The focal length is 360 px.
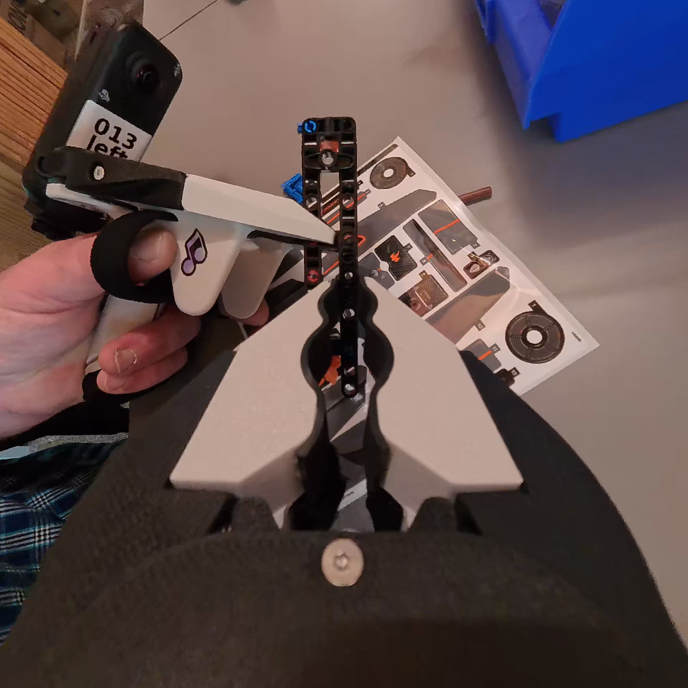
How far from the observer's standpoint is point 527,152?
18.1 cm

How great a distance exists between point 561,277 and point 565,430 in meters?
0.07

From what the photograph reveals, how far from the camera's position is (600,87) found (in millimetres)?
140

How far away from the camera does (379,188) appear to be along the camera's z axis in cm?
20.8

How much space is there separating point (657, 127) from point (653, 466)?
0.506 ft

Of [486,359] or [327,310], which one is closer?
[327,310]

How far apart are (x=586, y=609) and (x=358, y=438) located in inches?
5.44

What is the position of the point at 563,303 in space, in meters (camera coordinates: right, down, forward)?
(0.100, -0.019, 0.160)

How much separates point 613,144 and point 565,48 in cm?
7.0

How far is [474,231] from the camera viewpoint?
181 mm

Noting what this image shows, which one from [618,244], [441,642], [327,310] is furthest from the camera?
[618,244]

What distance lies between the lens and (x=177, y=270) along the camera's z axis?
16.1 centimetres

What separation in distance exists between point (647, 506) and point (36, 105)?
0.61 meters

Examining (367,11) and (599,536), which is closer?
(599,536)

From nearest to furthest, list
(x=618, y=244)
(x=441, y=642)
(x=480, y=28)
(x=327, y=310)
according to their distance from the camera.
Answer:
(x=441, y=642), (x=327, y=310), (x=618, y=244), (x=480, y=28)

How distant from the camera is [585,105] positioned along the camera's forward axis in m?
0.15

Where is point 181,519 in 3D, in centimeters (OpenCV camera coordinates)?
(-2.6, 2.8, 6.1)

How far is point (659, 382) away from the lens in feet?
0.47

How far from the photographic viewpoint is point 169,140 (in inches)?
12.11

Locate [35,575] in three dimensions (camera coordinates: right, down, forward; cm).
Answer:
(-16.6, 12.3, 20.5)

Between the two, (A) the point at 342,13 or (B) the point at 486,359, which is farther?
(A) the point at 342,13

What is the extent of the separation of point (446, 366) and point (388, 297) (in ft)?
0.11

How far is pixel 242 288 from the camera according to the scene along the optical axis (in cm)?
19.3
